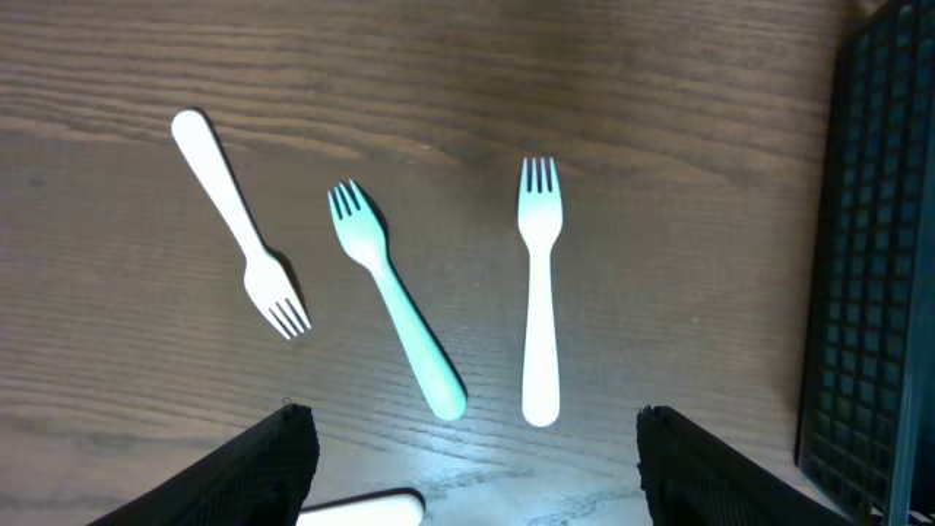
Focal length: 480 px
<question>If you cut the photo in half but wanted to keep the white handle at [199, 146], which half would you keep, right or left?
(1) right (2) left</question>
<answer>2</answer>
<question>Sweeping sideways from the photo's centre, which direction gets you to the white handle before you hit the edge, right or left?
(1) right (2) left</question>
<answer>2</answer>
